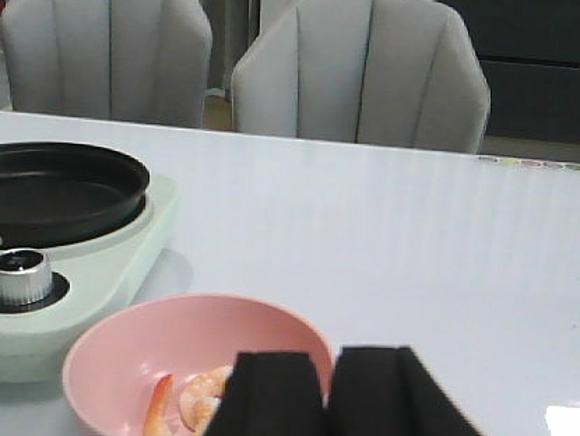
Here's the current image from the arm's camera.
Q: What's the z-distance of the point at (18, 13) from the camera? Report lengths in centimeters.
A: 161.7 cm
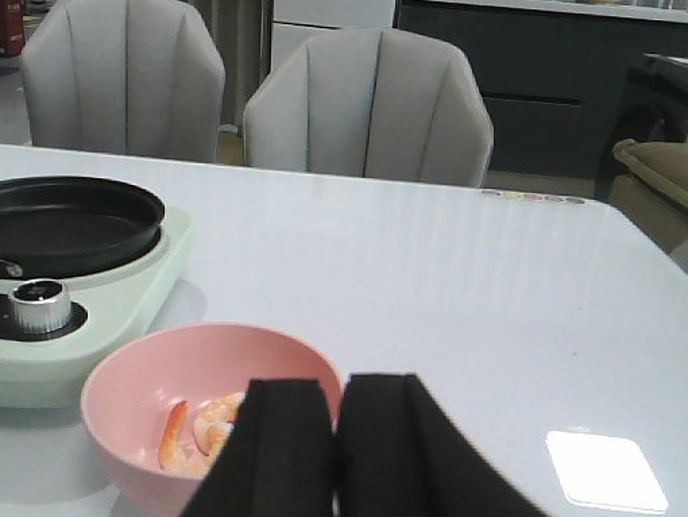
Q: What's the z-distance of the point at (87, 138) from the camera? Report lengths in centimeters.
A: 171.3 cm
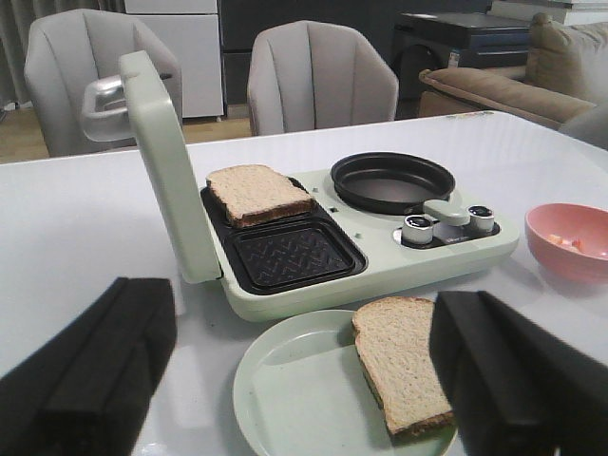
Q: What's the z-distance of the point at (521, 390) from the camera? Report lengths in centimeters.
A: 7.7 cm
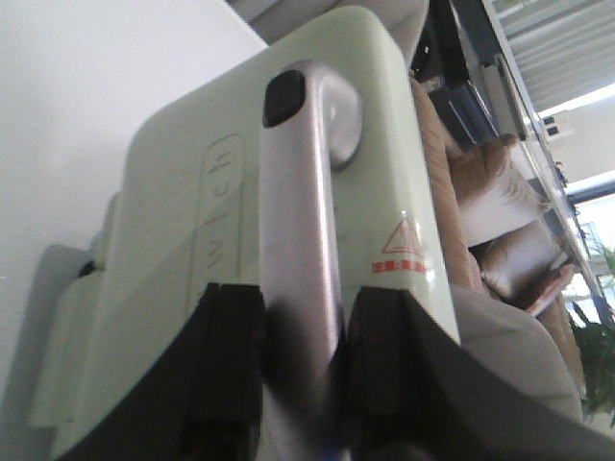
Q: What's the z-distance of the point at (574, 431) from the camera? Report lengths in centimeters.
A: 6.7 cm
